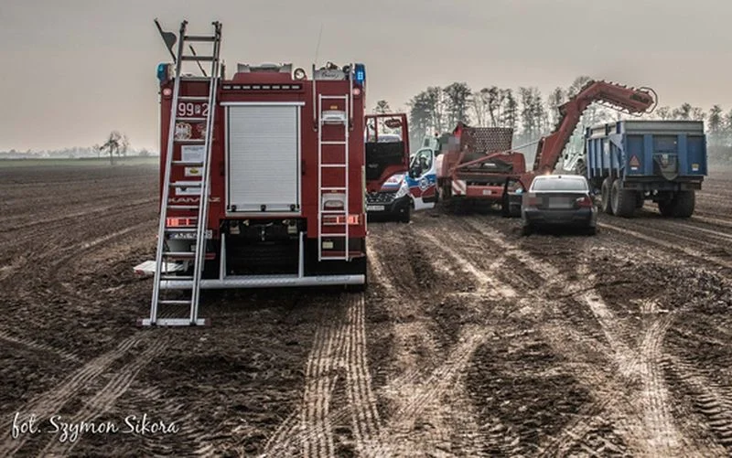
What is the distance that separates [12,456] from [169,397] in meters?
1.32

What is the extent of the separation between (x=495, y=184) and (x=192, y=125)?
14.8 metres

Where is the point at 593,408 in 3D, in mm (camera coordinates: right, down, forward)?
(1595, 1258, 5293)

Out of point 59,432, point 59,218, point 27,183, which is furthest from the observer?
point 27,183

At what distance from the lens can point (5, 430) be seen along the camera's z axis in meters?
4.89

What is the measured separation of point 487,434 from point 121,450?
2.27 metres

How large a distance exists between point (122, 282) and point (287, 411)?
6732 mm

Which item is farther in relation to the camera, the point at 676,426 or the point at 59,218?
the point at 59,218

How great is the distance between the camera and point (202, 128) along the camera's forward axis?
9477mm

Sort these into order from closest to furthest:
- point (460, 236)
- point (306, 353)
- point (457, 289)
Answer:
1. point (306, 353)
2. point (457, 289)
3. point (460, 236)

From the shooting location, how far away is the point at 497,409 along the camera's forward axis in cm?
529

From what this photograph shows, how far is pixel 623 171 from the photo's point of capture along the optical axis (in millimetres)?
20719

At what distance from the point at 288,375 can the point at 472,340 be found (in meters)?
2.08

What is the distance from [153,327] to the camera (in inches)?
316

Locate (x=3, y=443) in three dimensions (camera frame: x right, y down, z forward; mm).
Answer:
(-2240, 1328, 4660)

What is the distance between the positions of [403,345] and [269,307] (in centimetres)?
253

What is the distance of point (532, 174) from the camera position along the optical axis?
76.1 feet

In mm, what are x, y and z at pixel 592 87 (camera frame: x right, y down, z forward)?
(7239, -4533, 24125)

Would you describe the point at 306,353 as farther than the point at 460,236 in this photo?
No

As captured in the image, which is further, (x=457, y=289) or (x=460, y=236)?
(x=460, y=236)

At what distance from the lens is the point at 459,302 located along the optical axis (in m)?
9.53

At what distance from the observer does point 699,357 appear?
6664 millimetres

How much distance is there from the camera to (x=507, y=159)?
2338 centimetres
